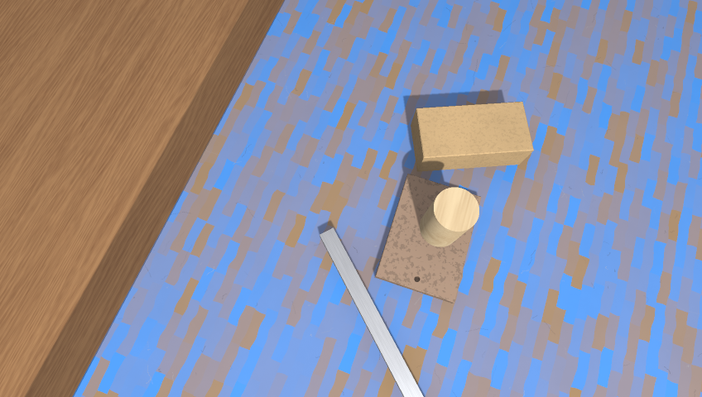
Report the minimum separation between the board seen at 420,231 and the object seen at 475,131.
~0.3 inches.
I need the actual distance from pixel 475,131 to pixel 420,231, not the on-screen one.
~4.3 inches.
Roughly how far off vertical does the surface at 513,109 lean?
~90°.
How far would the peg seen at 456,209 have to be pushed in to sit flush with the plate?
~2.5 inches.
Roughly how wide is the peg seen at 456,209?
~1.5 inches.
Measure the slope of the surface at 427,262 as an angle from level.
~0°.
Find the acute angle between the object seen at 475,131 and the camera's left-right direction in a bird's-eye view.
~5°.
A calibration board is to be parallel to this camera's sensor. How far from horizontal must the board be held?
~17°.
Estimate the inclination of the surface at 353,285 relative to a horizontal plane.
~0°.
